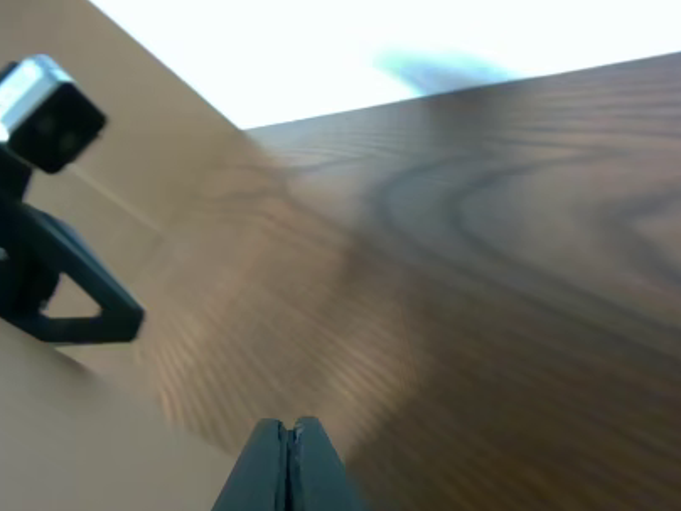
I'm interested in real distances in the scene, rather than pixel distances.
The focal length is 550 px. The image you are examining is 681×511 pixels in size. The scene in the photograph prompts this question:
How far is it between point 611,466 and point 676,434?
23mm

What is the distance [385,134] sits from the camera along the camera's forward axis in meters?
0.485

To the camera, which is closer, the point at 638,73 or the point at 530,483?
the point at 530,483

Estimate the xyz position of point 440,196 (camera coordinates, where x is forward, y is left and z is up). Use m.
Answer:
(0.366, -0.064, 0.038)

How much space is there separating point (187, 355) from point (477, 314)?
327 mm

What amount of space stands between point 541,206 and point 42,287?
0.815 feet

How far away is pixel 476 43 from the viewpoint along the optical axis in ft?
1.276

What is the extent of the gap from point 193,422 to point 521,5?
1.231ft

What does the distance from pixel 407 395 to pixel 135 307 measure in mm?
144

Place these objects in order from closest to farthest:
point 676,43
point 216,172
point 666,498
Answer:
point 666,498
point 676,43
point 216,172

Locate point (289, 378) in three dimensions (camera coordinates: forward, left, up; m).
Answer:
(0.368, 0.036, -0.083)

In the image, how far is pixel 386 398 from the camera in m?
0.291

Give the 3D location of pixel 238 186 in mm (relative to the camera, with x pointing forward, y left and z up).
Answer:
(726, 138, 93)

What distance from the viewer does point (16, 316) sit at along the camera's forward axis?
0.222 meters

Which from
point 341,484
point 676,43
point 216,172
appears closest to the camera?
point 341,484

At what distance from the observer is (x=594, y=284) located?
0.243m

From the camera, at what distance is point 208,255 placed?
653 millimetres

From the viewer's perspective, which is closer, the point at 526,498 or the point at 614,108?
the point at 526,498

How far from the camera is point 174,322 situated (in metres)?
0.602

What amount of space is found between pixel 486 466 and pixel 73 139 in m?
0.234

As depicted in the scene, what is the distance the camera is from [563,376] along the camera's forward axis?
228 mm

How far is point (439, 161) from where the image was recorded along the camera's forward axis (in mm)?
394

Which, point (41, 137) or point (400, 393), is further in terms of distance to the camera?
point (400, 393)
